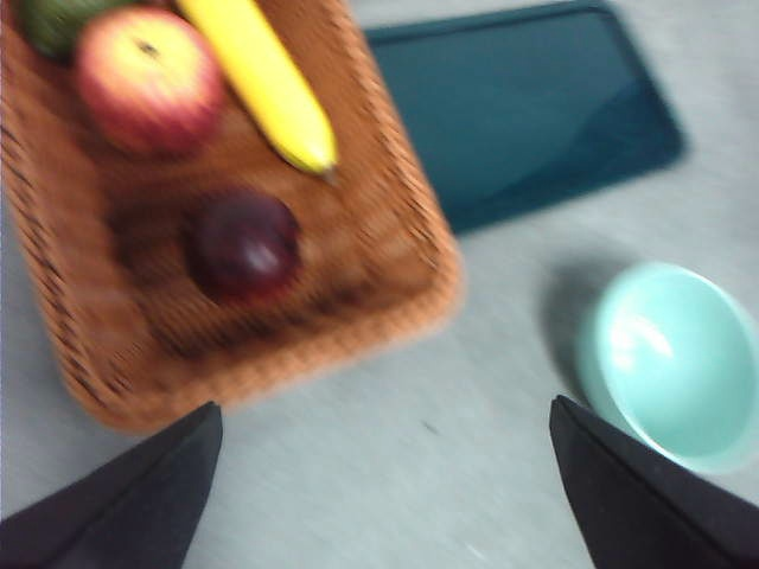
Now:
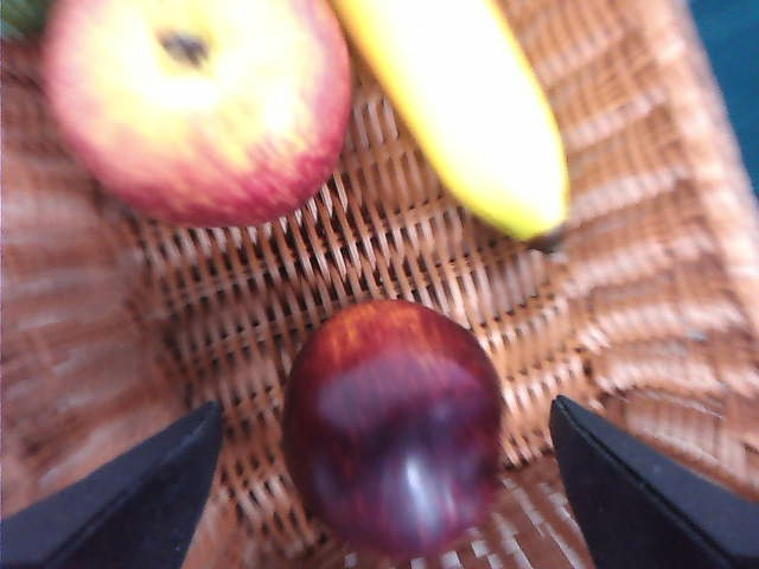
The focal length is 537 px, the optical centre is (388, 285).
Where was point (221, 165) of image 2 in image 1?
[163, 100]
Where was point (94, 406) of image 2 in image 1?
[76, 230]
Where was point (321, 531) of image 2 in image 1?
[204, 341]
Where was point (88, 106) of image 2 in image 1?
[102, 71]
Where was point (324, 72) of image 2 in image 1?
[211, 72]
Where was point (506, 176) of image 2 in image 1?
[302, 133]
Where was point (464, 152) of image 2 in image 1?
[281, 122]
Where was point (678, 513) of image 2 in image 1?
on the gripper
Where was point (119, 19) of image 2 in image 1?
[120, 38]
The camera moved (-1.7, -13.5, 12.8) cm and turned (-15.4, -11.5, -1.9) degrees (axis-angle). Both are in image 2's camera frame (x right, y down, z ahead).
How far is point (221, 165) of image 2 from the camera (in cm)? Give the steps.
Same point in image 1: (163, 100)
Lens distortion: small
With the camera's turn undone = (163, 100) rotated by (15.4, 11.5, 1.9) degrees = (269, -70)
Parallax in y = -70 - 165 = -235 px
Pixels from centre = -70 - 285 = -355 px
Depth = (focal length · move down - pixels from centre · move ahead) / parallax = (537 · (-13.5) - (-355) · 12.8) / (-235) = (-7249.5 - (-4544)) / (-235) = -2705.5 / (-235) = 11.5 cm
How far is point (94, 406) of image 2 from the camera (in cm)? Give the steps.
Same point in image 1: (76, 230)
Lens distortion: small
With the camera's turn undone = (76, 230) rotated by (15.4, 11.5, 1.9) degrees = (196, 80)
Parallax in y = 80 - 406 = -326 px
Pixels from centre = 80 - 285 = -205 px
Depth = (focal length · move down - pixels from centre · move ahead) / parallax = (537 · (-13.5) - (-205) · 12.8) / (-326) = (-7249.5 - (-2624)) / (-326) = -4625.5 / (-326) = 14.2 cm
